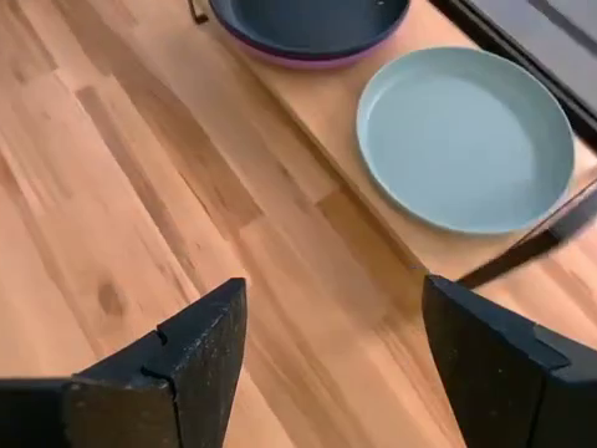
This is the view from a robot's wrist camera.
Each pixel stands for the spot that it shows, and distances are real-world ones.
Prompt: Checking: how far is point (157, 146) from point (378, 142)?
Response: approximately 21.7 centimeters

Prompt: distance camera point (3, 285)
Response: approximately 34.7 centimeters

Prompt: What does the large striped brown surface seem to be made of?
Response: wood

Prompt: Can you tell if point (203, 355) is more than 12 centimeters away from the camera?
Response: no

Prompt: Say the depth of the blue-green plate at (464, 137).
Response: approximately 35.9 centimeters

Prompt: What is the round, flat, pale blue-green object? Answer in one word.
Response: plate

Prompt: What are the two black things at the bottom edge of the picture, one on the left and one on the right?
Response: the gripper's fingers

